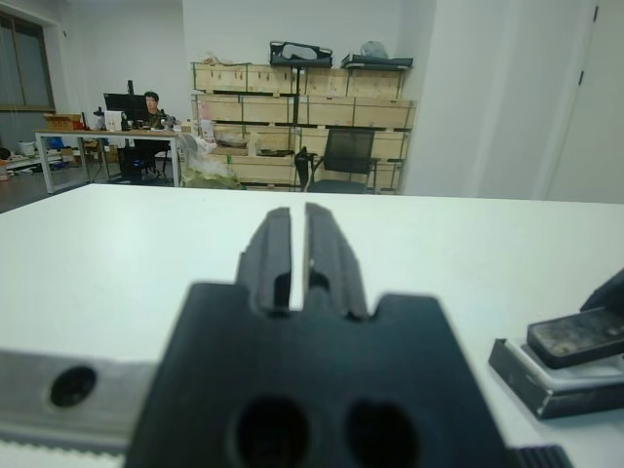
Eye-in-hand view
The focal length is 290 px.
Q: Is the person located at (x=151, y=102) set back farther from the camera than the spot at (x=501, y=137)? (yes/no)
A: Yes.
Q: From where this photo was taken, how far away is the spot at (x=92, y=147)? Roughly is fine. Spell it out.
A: Three hundred eighty-one centimetres.
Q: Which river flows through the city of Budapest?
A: The Danube flows through Budapest.
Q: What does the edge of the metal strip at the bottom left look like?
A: Toothed, with small ridges
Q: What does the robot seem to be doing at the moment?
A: It seems to be idle over a white table, with nothing held in its gripper.
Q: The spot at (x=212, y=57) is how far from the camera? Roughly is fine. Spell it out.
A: Three hundred fifty-four centimetres.
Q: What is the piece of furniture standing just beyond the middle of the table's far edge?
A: A dark office chair
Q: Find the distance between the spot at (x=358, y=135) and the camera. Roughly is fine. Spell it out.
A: Two hundred ninety-five centimetres.
